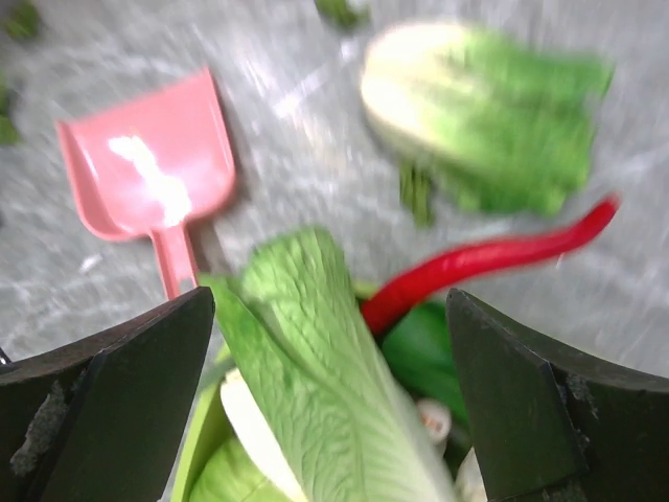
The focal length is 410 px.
### I'd like to know the distance between pixel (32,281) and pixel (559,145).
[A] 29 cm
[B] 19 cm
[C] 45 cm
[D] 71 cm
C

### In this image, which is closer: pixel (82,38) or the long cabbage leaf at (313,377)?
[A] the long cabbage leaf at (313,377)
[B] pixel (82,38)
A

### Find the depth of the red chilli at (491,261).
[A] 6 cm
[B] 23 cm
[C] 3 cm
[D] 12 cm
B

### Say which is nearer to the lens: pixel (187,111) or pixel (341,445).
[A] pixel (341,445)
[B] pixel (187,111)
A

### Estimate how far from the lens pixel (305,251) is.
[A] 45 cm
[B] 11 cm
[C] 23 cm
C

### what depth is pixel (559,145) at
[A] 28 cm
[B] 57 cm
A

